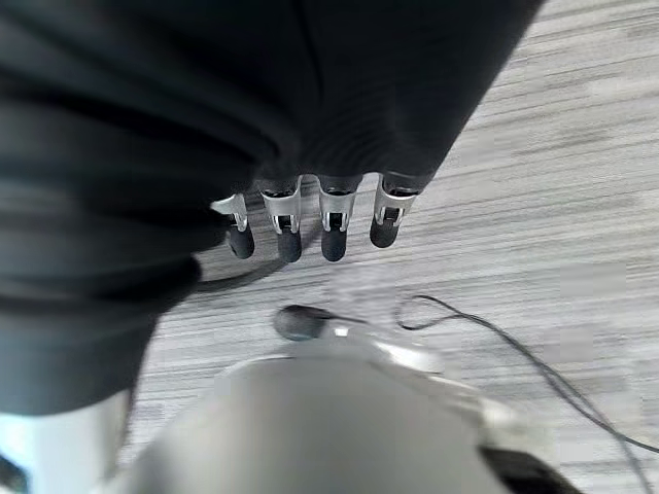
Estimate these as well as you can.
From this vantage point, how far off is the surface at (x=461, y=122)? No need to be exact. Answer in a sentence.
The range from the camera to the surface at (x=461, y=122) is 8cm.

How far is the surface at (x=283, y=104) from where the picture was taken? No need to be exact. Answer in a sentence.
Along the camera's viewing axis, the surface at (x=283, y=104) is 6cm out.

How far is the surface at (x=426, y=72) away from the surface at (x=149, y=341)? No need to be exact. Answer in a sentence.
The surface at (x=426, y=72) and the surface at (x=149, y=341) are 8cm apart.

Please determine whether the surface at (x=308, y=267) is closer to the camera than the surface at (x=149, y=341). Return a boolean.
false

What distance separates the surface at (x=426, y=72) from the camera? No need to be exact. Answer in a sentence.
The surface at (x=426, y=72) appears at a camera distance of 6cm.

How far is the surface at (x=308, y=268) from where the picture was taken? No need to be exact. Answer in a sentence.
The camera sees the surface at (x=308, y=268) at a depth of 57cm.

